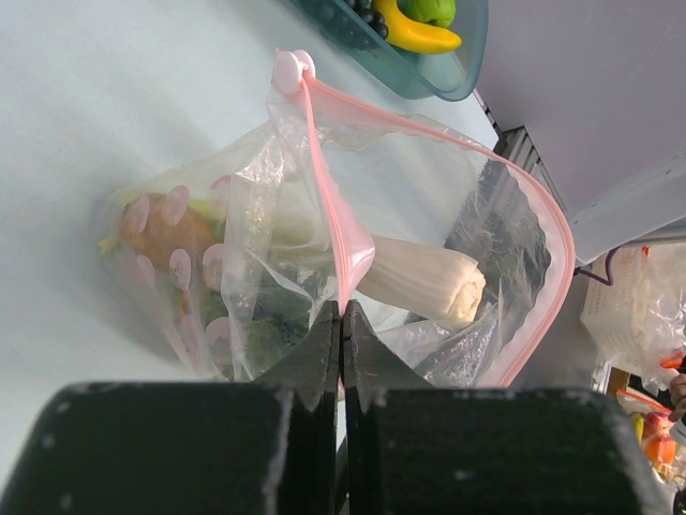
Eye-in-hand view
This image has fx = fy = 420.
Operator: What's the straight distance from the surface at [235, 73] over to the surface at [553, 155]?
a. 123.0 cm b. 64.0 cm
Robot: b
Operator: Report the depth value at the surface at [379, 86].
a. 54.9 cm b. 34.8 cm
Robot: a
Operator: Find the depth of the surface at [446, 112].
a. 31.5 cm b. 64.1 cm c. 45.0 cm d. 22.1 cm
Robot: b
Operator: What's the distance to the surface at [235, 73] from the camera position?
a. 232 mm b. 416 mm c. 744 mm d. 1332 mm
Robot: b
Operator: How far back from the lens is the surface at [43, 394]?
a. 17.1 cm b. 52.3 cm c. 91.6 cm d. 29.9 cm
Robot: d
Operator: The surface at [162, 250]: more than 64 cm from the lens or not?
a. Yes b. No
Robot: b
